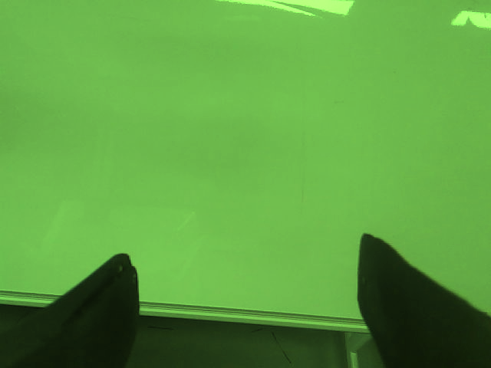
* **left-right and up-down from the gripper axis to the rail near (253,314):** 0.7 centimetres to the right and 23.5 centimetres down
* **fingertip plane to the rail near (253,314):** 25.7 centimetres
